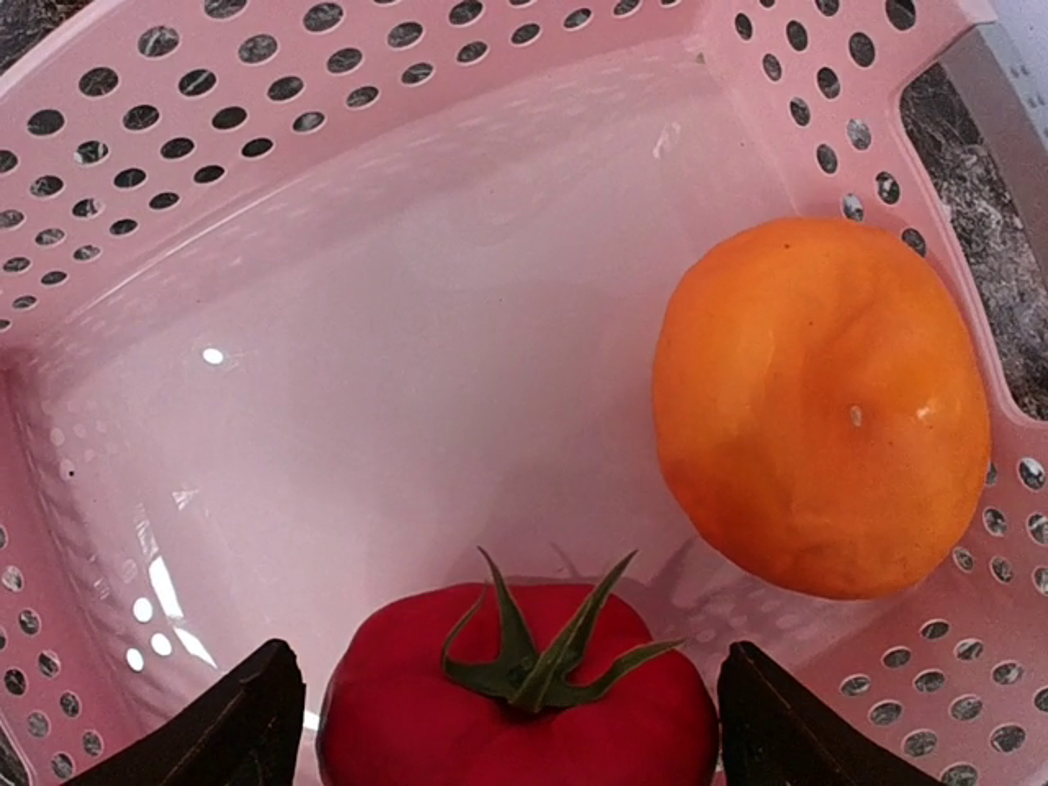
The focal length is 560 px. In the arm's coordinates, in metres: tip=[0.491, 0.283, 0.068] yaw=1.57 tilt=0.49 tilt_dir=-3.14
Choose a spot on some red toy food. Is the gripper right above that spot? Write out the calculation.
Red toy food: at (529, 686)
Where the gripper would land: (510, 678)
Gap right in the image ~ 0.003 m
Gap up in the image ~ 0.006 m
Image right, in the arm's axes = (cos(yaw), sin(yaw)) = (cos(1.57), sin(1.57)) = (0.001, 1.000)
Image up, in the arm's axes = (-sin(yaw), cos(yaw)) = (-1.000, 0.001)
Move = gap right * image right + gap up * image up = 0.003 * (0.001, 1.000) + 0.006 * (-1.000, 0.001) = (-0.006, 0.003) m
New position = tip + move = (0.491, 0.283) + (-0.006, 0.003) = (0.485, 0.286) m
Distance to move = sqrt((-0.006)**2 + 0.003**2) = 0.007 m
Lined up (within 0.02 m)? 0.007 < 0.02, so yes
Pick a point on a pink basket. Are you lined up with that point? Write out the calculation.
Pink basket: at (347, 257)
Where the gripper would land: (510, 678)
Gap right in the image ~ -0.043 m
Gap up in the image ~ 0.091 m
Image right, in the arm's axes = (cos(yaw), sin(yaw)) = (cos(1.57), sin(1.57)) = (0.001, 1.000)
Image up, in the arm's axes = (-sin(yaw), cos(yaw)) = (-1.000, 0.001)
Move = gap right * image right + gap up * image up = -0.043 * (0.001, 1.000) + 0.091 * (-1.000, 0.001) = (-0.091, -0.043) m
New position = tip + move = (0.491, 0.283) + (-0.091, -0.043) = (0.400, 0.240) m
Distance to move = sqrt((-0.091)**2 + (-0.043)**2) = 0.101 m
Lined up (within 0.02 m)? 0.101 >= 0.02, so no
